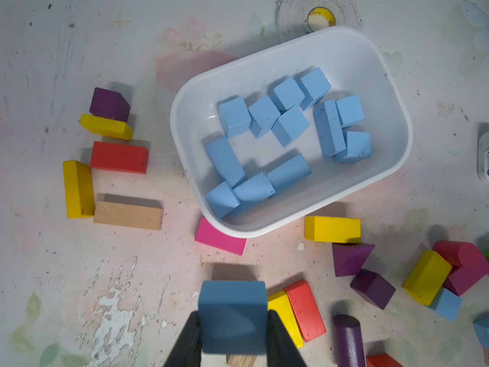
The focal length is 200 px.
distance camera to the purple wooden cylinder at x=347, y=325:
0.242 metres.
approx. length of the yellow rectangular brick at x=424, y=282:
0.063 metres.
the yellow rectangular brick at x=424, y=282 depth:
0.262 metres.
